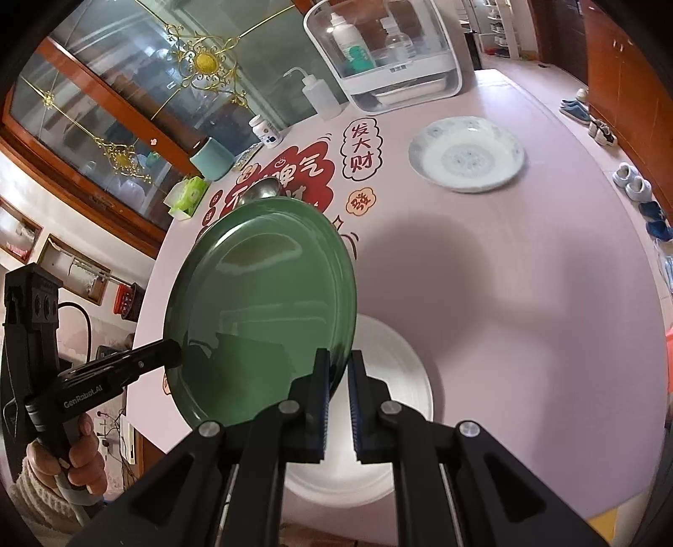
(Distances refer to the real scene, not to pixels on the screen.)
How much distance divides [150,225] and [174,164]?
609 mm

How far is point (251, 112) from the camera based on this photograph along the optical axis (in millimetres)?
627

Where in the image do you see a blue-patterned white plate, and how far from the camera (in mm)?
[467,154], 316 mm

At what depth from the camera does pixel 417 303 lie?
0.28m

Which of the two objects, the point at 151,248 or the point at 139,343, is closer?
the point at 139,343

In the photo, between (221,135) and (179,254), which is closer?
(179,254)

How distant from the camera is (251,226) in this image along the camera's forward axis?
0.18m

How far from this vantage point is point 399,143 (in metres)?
0.40

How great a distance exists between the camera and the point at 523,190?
0.858ft

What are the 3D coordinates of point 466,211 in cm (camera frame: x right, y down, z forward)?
(16.7, -10.1, 29.3)

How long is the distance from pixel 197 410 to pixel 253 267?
11.9cm

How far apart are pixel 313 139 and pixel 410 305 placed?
47.5 cm

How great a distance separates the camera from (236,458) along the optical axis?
0.207ft

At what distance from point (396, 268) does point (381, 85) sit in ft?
1.25

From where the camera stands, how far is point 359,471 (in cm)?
22.0

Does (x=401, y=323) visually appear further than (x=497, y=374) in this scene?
Yes

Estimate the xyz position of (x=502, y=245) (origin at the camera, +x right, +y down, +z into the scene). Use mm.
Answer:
(194, -52, 255)

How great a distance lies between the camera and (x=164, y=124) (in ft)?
1.98
